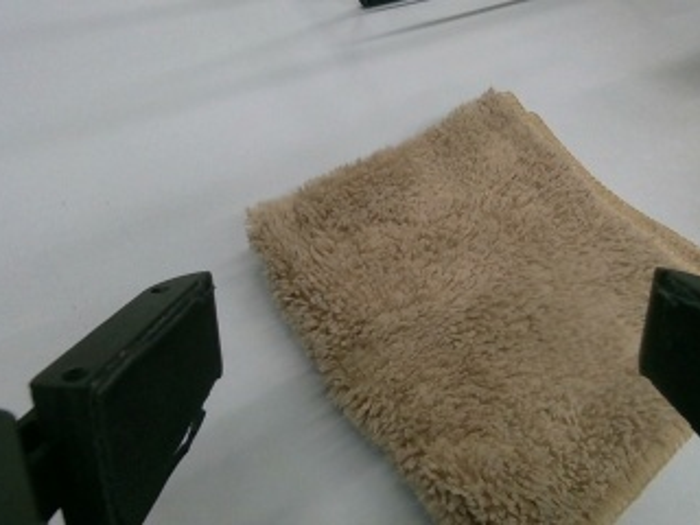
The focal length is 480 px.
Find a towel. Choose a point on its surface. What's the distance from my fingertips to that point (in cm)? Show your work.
Where the fingertips would meet: pixel (421, 294), depth ~ 11.4 cm
Towel: pixel (486, 318), depth ~ 14.3 cm
Forward = object depth - fingertip depth = 14.3 - 11.4 = 2.9 cm
Right of the fingertips ~ 2.2 cm
Down from the fingertips ~ 0.9 cm
Distance = sqrt(forward**2 + right**2 + down**2) = sqrt(2.9**2 + 2.2**2 + 0.9**2) = 3.7 cm
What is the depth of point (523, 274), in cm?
15.4
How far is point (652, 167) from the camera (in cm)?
21.3
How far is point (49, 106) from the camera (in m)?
0.181
